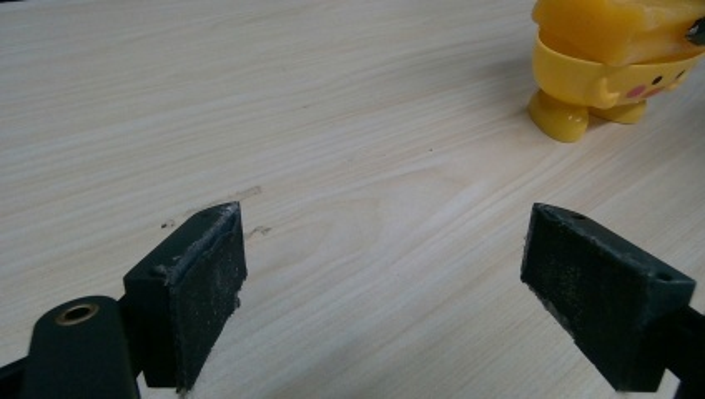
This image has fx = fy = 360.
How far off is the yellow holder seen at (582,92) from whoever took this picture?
~212 millimeters

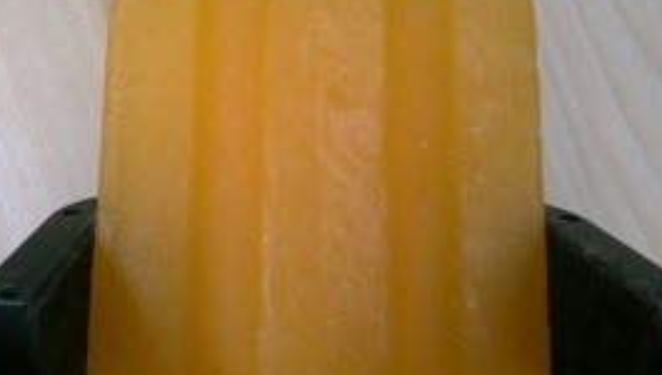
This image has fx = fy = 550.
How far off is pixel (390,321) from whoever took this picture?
~76 millimeters

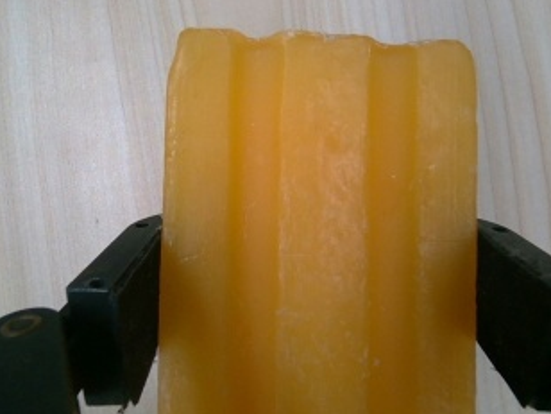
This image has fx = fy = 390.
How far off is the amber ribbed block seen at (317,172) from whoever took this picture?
~77 millimeters

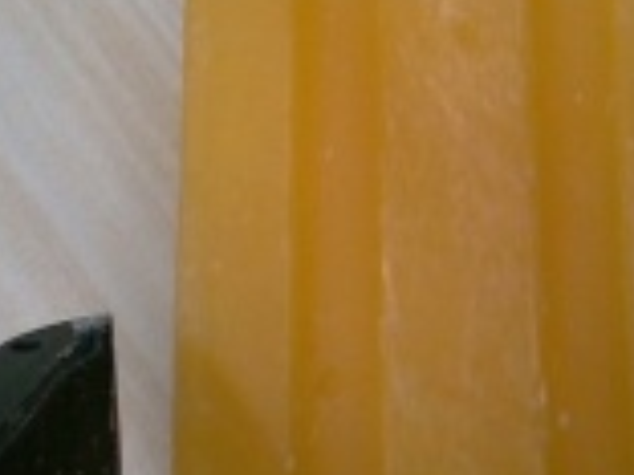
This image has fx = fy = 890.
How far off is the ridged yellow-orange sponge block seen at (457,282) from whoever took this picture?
~110 millimeters

